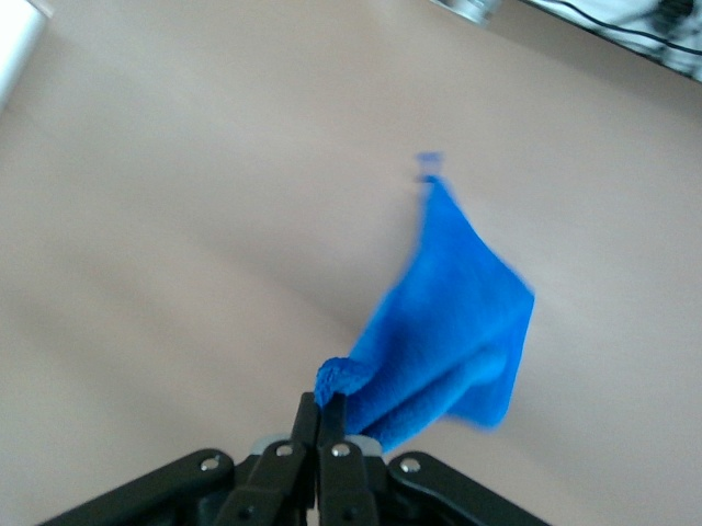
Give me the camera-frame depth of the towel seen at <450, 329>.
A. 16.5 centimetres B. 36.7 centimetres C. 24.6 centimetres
C
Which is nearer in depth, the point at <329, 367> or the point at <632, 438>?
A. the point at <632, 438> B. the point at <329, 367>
B
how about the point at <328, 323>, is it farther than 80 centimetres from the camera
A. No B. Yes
A
